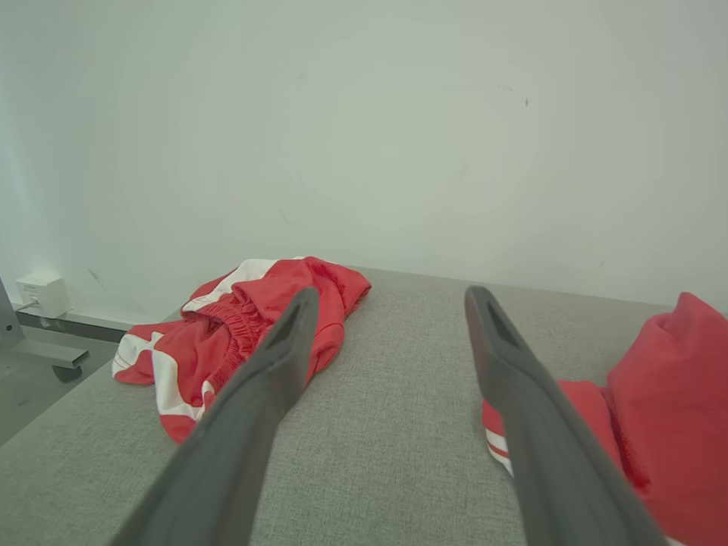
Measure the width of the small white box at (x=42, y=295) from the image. Around 9.9 cm.
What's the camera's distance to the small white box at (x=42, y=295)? Around 77.3 cm.
